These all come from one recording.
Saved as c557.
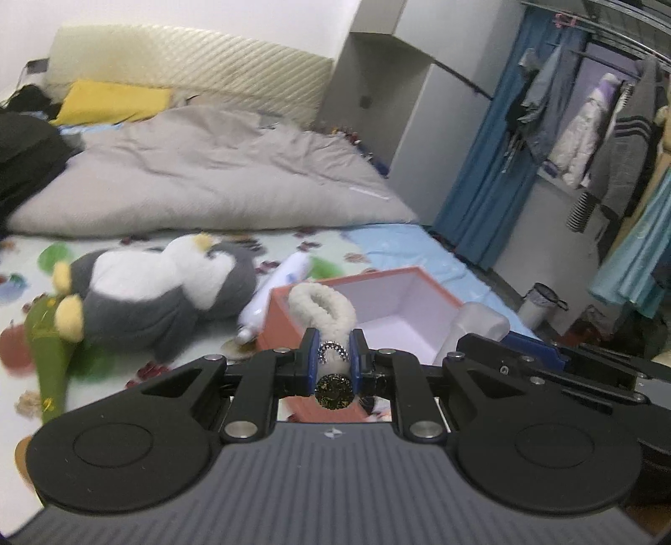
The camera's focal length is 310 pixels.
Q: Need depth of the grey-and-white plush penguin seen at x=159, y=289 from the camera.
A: It's 36.3 centimetres away.
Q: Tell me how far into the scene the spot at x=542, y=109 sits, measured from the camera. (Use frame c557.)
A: 108.9 centimetres, roughly.
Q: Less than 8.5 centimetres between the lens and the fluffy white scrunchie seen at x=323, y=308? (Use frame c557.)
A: No
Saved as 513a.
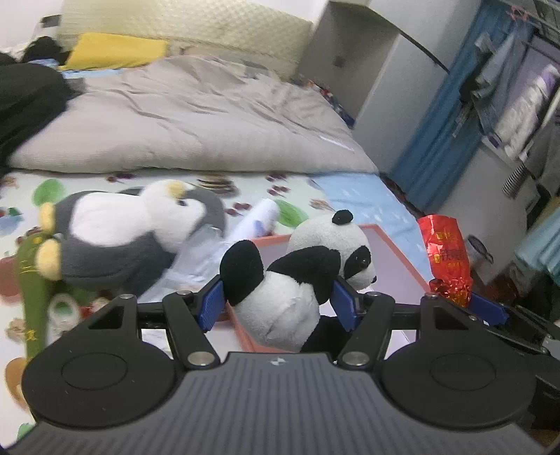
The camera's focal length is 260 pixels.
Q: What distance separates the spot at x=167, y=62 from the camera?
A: Approximately 88.6 centimetres.
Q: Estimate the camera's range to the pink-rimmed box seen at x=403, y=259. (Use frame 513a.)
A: Its depth is about 45.2 centimetres.
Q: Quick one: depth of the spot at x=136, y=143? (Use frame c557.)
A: Roughly 78.4 centimetres from the viewpoint.
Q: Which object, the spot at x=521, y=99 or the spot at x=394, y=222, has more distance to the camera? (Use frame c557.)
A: I'd go with the spot at x=521, y=99.
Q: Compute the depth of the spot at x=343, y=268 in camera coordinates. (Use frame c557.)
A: Close to 71.7 centimetres.
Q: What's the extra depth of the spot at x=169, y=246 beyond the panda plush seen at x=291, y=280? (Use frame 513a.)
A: Around 21.9 centimetres deeper.
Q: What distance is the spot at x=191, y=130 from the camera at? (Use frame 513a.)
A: It's about 60.6 centimetres away.
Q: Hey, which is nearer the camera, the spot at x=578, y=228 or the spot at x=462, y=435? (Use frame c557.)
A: The spot at x=462, y=435, it seems.
